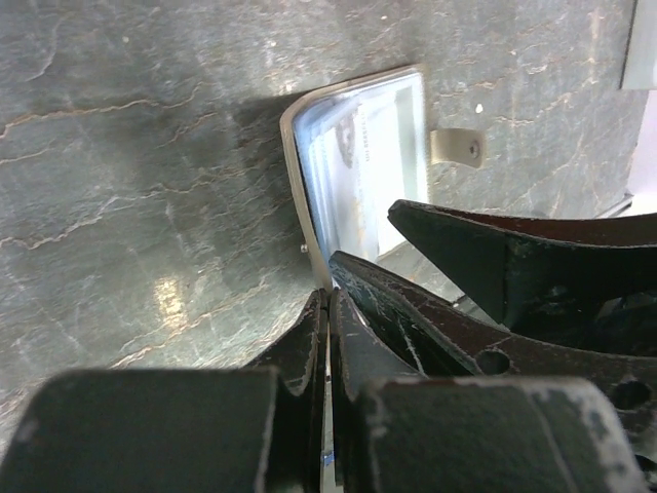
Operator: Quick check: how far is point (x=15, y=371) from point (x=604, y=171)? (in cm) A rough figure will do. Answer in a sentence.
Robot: Taking depth into account, point (x=15, y=371) and point (x=604, y=171) are 62 cm apart.
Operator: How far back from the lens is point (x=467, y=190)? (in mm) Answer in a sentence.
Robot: The z-distance from the camera to point (x=467, y=190) is 302 mm.
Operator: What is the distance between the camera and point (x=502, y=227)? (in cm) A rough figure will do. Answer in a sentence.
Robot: The estimated depth of point (x=502, y=227) from the camera is 15 cm.
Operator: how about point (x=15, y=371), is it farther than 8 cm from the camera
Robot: Yep
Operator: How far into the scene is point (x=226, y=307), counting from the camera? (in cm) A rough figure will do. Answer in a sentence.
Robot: Measured from the camera, point (x=226, y=307) is 19 cm away.
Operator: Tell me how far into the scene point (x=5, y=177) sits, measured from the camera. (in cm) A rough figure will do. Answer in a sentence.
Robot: The estimated depth of point (x=5, y=177) from the camera is 12 cm.
